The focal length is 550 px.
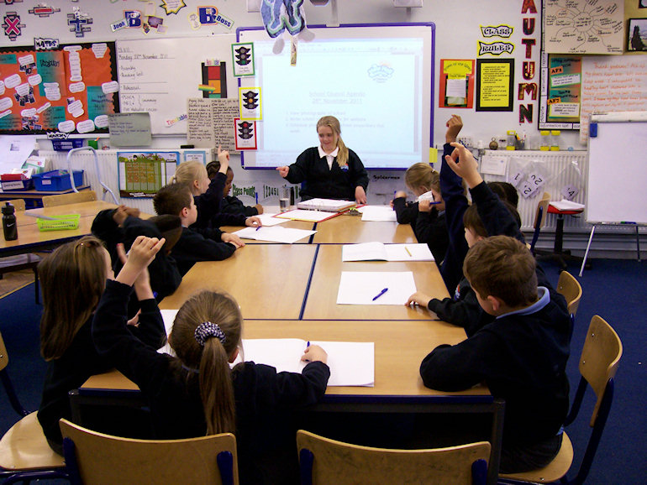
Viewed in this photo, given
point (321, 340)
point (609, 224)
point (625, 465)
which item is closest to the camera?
point (321, 340)

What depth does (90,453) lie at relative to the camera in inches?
44.5

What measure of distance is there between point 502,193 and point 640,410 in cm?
118

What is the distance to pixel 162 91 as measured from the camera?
512cm

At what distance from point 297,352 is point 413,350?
0.33 meters

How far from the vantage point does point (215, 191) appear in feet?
10.5

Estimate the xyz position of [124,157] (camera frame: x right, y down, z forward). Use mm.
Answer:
(-1907, -818, 5234)

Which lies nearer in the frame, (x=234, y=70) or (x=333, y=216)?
(x=333, y=216)

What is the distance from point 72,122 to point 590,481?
17.0 ft

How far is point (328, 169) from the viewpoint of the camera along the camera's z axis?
13.8 ft

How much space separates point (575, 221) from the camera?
499cm

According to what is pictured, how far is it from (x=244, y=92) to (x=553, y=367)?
162 inches

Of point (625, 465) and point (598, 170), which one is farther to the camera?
point (598, 170)

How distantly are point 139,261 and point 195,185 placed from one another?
177cm

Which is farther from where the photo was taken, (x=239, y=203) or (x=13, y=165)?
(x=13, y=165)

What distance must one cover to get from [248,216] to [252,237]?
26.4 inches

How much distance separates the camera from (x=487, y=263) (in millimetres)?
1390

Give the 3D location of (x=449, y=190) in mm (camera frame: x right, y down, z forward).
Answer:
(551, -231, 2395)

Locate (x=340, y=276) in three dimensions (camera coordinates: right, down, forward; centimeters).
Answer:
(7, 14, 223)

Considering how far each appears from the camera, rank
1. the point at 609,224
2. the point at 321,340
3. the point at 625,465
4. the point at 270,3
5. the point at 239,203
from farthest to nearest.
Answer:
the point at 609,224
the point at 239,203
the point at 270,3
the point at 625,465
the point at 321,340

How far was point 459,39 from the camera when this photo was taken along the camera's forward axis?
15.6 ft

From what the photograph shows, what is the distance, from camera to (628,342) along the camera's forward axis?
320cm

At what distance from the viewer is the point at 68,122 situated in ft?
17.4
